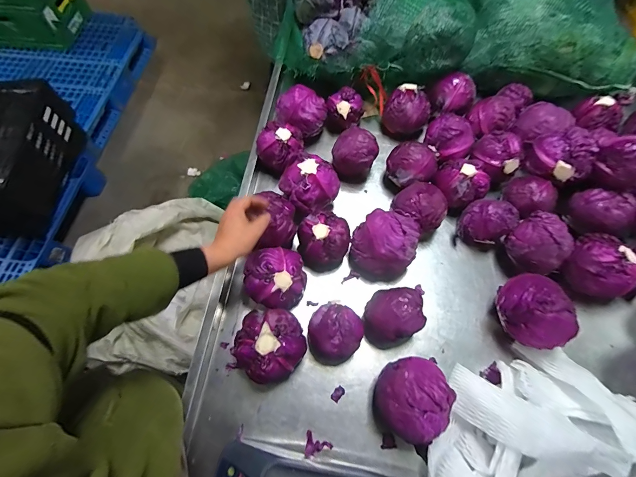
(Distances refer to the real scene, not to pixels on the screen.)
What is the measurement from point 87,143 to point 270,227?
1.487 metres

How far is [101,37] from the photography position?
1833 millimetres

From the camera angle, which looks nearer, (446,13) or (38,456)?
(38,456)

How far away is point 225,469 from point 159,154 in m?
1.535

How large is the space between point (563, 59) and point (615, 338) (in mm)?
659

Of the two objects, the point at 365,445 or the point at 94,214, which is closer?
the point at 365,445

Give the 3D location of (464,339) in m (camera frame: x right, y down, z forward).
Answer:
(0.297, 0.205, 0.642)

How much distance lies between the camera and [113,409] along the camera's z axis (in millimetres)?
403

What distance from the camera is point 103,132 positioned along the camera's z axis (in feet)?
5.672

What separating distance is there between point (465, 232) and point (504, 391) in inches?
12.61

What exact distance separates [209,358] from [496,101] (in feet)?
2.832

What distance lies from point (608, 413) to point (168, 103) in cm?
213.9

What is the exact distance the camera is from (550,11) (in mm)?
782

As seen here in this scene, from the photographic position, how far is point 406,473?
551 millimetres

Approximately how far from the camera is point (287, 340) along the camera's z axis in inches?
21.35

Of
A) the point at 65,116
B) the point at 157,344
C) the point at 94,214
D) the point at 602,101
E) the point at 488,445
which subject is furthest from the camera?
the point at 94,214

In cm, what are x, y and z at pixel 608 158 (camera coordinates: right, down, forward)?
(59.6, -16.4, 65.1)

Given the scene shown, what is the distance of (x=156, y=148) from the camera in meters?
1.638

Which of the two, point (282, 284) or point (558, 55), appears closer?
point (282, 284)

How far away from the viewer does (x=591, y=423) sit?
548 millimetres

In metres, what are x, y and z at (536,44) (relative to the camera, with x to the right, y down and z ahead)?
(0.547, -0.488, 0.796)

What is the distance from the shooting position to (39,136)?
1.308 metres

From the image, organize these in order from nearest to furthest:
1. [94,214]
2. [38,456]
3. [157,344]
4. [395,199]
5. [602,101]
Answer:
[38,456]
[395,199]
[602,101]
[157,344]
[94,214]
